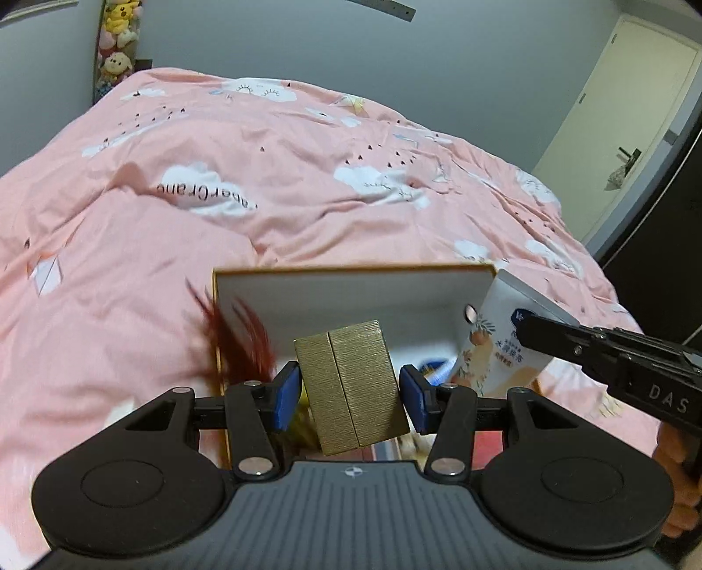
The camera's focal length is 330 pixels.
From where the picture was taken, the small gold box at [351, 386] is about 133 millimeters away.
Comparing the rumpled pink quilt at [307, 176] with the open orange carton at [351, 270], the object at greater depth is the rumpled pink quilt.
Between the spot at [324, 363] and the spot at [137, 275], the one more in the foreground is the spot at [324, 363].
The spot at [282, 397] and the spot at [527, 147] differ in depth, and the closer of them is the spot at [282, 397].
